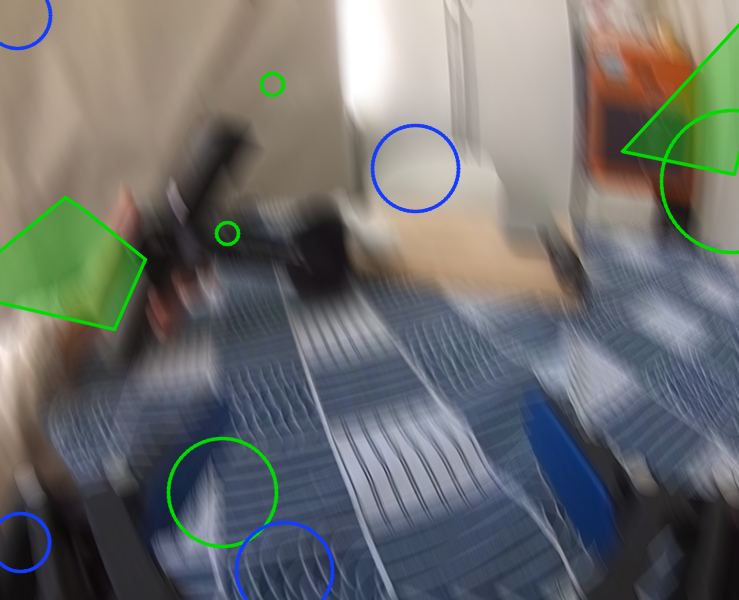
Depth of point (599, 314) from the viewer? 29.1 cm
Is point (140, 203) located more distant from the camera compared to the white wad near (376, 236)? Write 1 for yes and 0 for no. 1
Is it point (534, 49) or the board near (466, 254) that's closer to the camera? The board near (466, 254)
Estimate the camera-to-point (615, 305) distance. 30.7 cm
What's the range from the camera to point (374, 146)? 155.6 cm
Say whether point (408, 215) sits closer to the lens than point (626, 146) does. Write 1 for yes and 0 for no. 1
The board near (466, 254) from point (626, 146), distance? 103.3 cm
